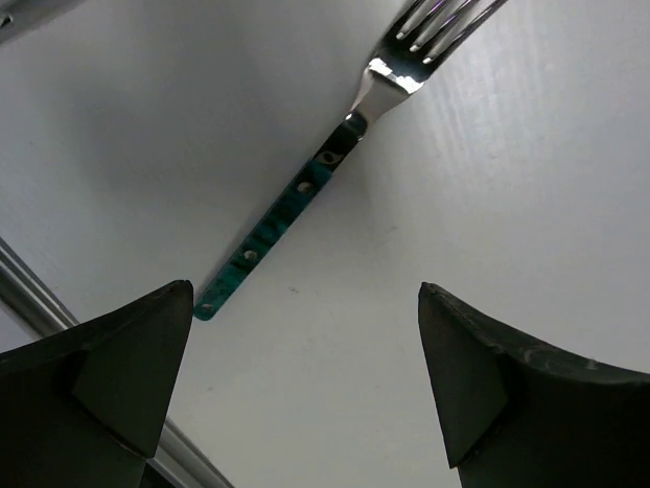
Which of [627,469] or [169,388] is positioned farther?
[169,388]

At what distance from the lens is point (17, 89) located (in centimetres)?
17.2

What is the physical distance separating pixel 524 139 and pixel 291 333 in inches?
6.22

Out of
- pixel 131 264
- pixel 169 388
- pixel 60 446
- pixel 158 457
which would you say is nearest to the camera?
pixel 60 446

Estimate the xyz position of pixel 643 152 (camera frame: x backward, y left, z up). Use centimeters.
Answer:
(-17.5, -13.5, 3.9)

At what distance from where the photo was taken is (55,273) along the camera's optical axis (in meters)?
0.225

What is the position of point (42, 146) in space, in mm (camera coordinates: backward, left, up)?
(-186, 131, 45)

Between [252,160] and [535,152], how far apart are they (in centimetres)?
12.4

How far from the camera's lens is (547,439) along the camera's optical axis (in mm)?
65

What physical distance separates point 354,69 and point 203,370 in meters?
0.203

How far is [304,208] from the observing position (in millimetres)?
197

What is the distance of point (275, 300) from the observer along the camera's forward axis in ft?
0.750

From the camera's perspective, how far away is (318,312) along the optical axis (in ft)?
0.761

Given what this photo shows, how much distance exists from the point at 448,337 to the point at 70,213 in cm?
19.1

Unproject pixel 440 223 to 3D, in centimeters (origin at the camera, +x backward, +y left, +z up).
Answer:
(-19.8, -5.5, 1.0)

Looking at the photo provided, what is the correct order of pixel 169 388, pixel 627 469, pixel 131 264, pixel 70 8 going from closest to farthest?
pixel 627 469
pixel 169 388
pixel 70 8
pixel 131 264

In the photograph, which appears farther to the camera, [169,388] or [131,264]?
[131,264]

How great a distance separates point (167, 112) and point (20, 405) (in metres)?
0.139

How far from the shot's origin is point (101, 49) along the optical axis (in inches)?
6.39

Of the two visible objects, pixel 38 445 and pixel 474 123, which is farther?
pixel 474 123

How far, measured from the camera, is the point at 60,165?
19.0 cm

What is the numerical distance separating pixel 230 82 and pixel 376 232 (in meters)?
0.095

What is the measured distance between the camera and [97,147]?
0.606ft
